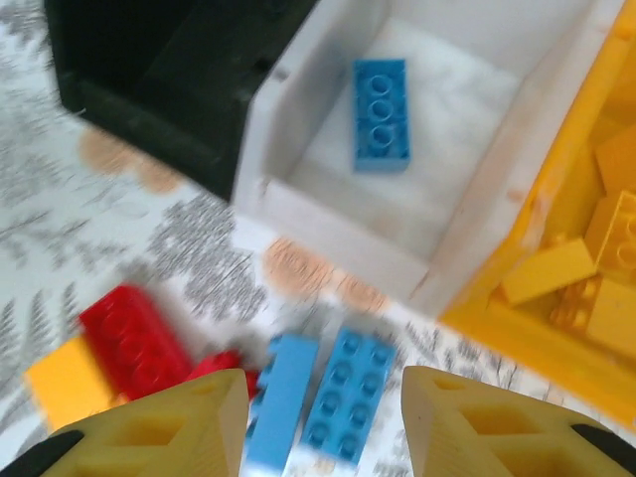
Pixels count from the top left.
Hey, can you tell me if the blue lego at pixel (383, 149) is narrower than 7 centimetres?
yep
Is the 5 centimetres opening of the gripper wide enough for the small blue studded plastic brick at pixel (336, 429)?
yep
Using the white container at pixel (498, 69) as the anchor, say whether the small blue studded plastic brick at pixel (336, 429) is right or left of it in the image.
left
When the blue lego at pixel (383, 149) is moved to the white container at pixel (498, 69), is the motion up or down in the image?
up
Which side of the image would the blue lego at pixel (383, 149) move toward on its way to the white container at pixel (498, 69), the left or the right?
right
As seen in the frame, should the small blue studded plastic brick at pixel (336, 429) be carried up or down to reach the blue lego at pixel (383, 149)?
up
